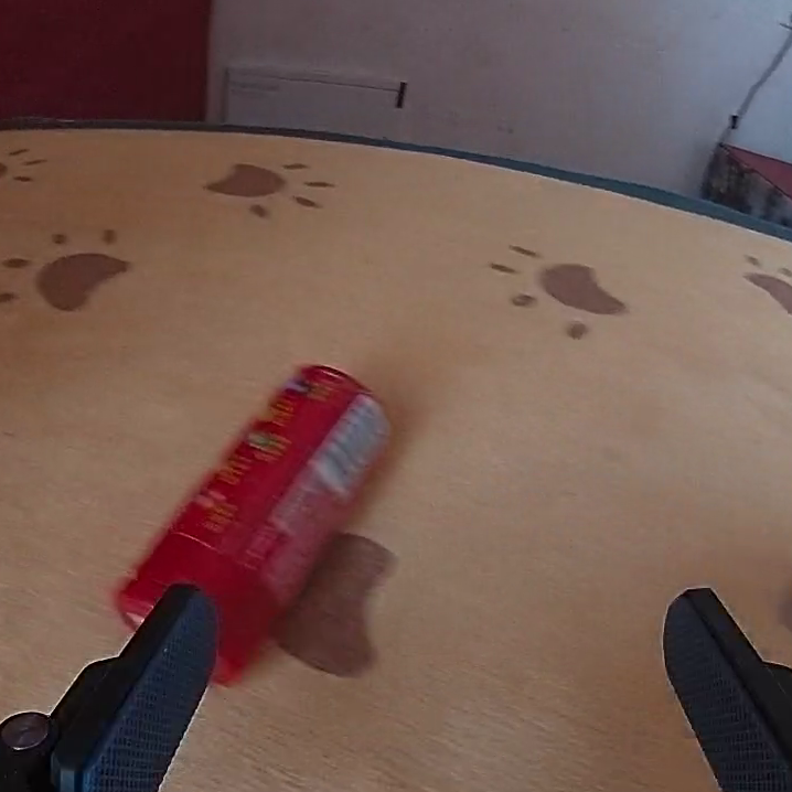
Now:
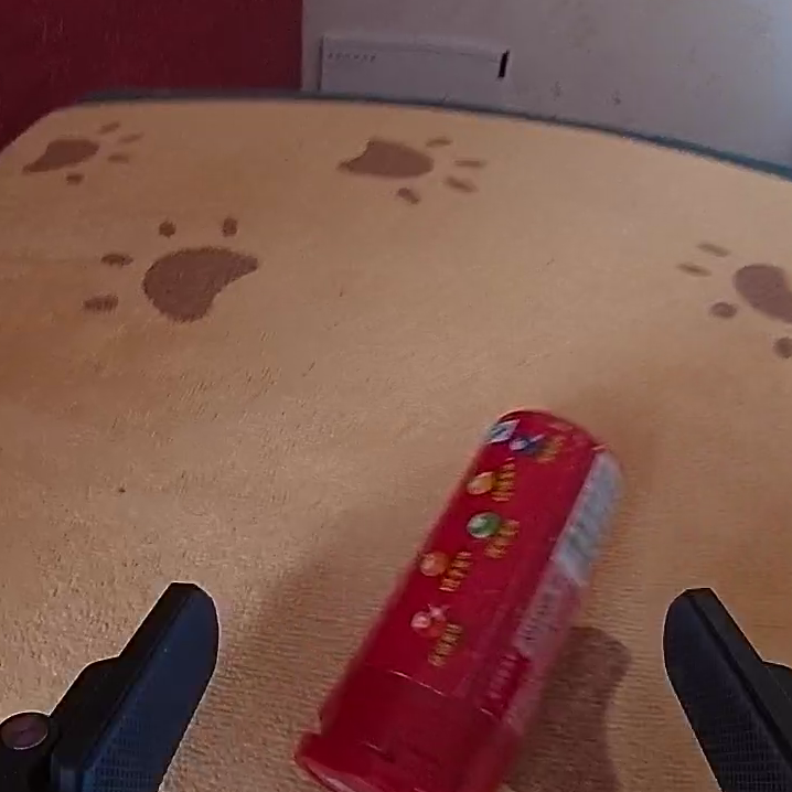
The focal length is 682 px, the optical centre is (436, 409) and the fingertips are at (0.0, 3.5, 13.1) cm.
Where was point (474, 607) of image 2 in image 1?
[248, 495]
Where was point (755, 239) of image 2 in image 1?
[569, 243]
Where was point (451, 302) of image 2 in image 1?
[281, 295]
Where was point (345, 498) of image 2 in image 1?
[178, 436]
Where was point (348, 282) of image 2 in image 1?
[200, 280]
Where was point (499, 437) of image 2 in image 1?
[290, 384]
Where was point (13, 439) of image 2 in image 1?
out of view
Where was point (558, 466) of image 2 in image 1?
[328, 402]
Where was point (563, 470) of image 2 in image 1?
[330, 405]
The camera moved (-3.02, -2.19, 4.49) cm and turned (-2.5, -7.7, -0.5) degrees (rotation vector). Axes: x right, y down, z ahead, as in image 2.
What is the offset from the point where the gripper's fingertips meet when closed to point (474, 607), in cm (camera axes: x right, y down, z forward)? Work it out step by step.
Match in image 1: (248, 495)
Lens distortion: small
With the camera's turn undone = (248, 495) rotated by (2.5, 7.7, 0.5) degrees = (344, 462)
Parallax in y = 462 - 607 = -145 px
Pixels from centre = 462 - 409 = 53 px
Depth = (focal length * move down - pixels from centre * move ahead) / parallax = (682 * (-2.19) - 53 * 4.49) / (-145) = (-1493.58 - 237.97) / (-145) = -1731.55 / (-145) = 11.9 cm
Right of the camera = (x - centre x) * depth / focal length = (474 - 436) * 11.9 / 682 = 0.7 cm
Down from the camera = (y - centre y) * depth / focal length = (607 - 409) * 11.9 / 682 = 3.5 cm
From the fingertips = (right, down, depth) - fingertips = (0.7, 3.5, 11.9) - (0.0, 3.5, 13.1) = (0.7, 0.0, -1.2) cm
Is that point where the fingertips would close? yes
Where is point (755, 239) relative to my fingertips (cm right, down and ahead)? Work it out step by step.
Match in image 1: (569, 243)
Lens distortion: too large to triangulate
Estimated depth ~ 28.2 cm
Right of the camera ~ 14.6 cm
Down from the camera ~ -7.8 cm
From the fingertips = (right, down, depth) - fingertips = (14.6, -7.8, 28.2) - (0.0, 3.5, 13.1) = (14.6, -11.3, 15.1) cm
Is that point where the fingertips would close? no
